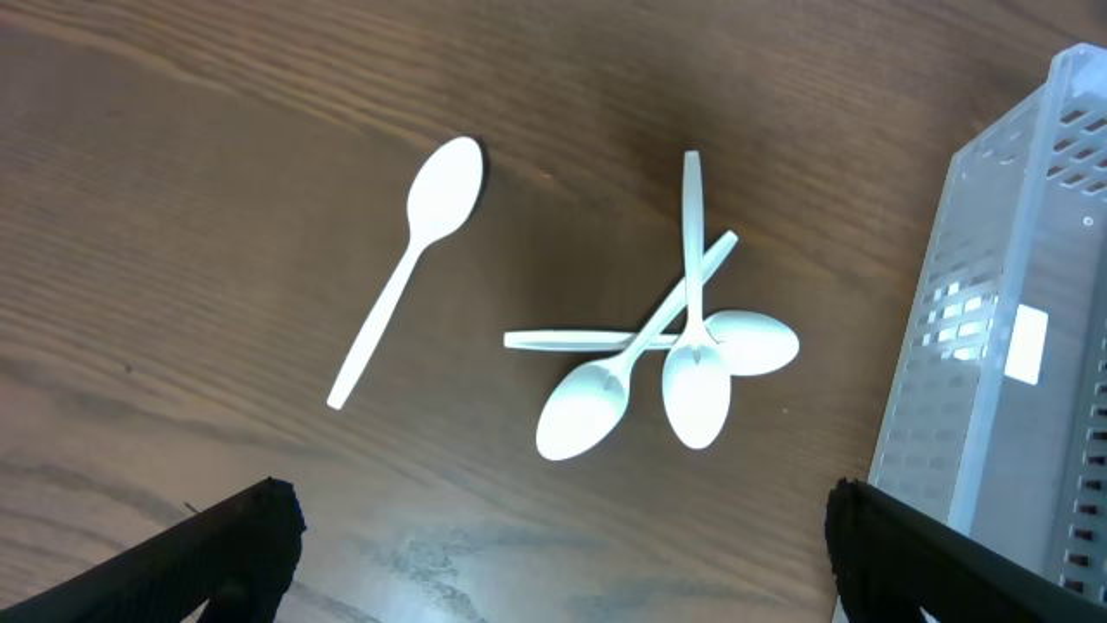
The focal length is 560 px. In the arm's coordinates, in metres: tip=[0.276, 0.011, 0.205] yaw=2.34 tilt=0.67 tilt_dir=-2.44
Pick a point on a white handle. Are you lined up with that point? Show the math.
White handle: pixel (367, 340)
Spot straight below the gripper: (533, 458)
Offset right in the image: about -0.094 m
Offset up in the image: about 0.064 m
Image right, in the arm's axes = (cos(yaw), sin(yaw)) = (cos(2.34), sin(2.34)) = (-0.696, 0.718)
Image up, in the arm's axes = (-sin(yaw), cos(yaw)) = (-0.718, -0.696)
Move = offset right * image right + offset up * image up = -0.094 * (-0.696, 0.718) + 0.064 * (-0.718, -0.696) = (0.019, -0.112) m
Goal = tip + move = (0.276, 0.011) + (0.019, -0.112) = (0.295, -0.101) m
Length of the move = sqrt(0.019^2 + (-0.112)^2) = 0.114 m
Lined up (within 0.02 m)? 0.114 >= 0.02, so no
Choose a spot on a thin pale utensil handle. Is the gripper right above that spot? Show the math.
Thin pale utensil handle: pixel (720, 250)
Spot straight below the gripper: (533, 458)
Offset right in the image: about 0.106 m
Offset up in the image: about 0.120 m
Image right, in the arm's axes = (cos(yaw), sin(yaw)) = (cos(2.34), sin(2.34)) = (-0.696, 0.718)
Image up, in the arm's axes = (-sin(yaw), cos(yaw)) = (-0.718, -0.696)
Move = offset right * image right + offset up * image up = 0.106 * (-0.696, 0.718) + 0.120 * (-0.718, -0.696) = (-0.160, -0.007) m
Goal = tip + move = (0.276, 0.011) + (-0.160, -0.007) = (0.116, 0.004) m
Length of the move = sqrt((-0.160)^2 + (-0.007)^2) = 0.160 m
Lined up (within 0.02 m)? 0.160 >= 0.02, so no
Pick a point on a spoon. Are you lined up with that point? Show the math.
Spoon: pixel (443, 192)
Spot straight below the gripper: (533, 458)
Offset right in the image: about -0.055 m
Offset up in the image: about 0.148 m
Image right, in the arm's axes = (cos(yaw), sin(yaw)) = (cos(2.34), sin(2.34)) = (-0.696, 0.718)
Image up, in the arm's axes = (-sin(yaw), cos(yaw)) = (-0.718, -0.696)
Move = offset right * image right + offset up * image up = -0.055 * (-0.696, 0.718) + 0.148 * (-0.718, -0.696) = (-0.068, -0.142) m
Goal = tip + move = (0.276, 0.011) + (-0.068, -0.142) = (0.208, -0.131) m
Length of the move = sqrt((-0.068)^2 + (-0.142)^2) = 0.157 m
Lined up (within 0.02 m)? 0.157 >= 0.02, so no
